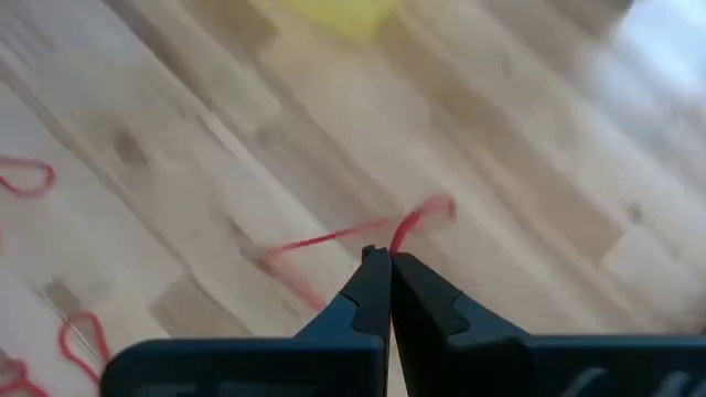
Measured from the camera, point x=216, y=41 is 28.6 cm away.
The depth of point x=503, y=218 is 27.1 cm.
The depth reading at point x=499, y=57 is 29.0 cm.
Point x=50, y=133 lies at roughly 27.2 cm from the camera.
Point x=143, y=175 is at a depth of 26.9 cm.
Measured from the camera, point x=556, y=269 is 26.7 cm away.
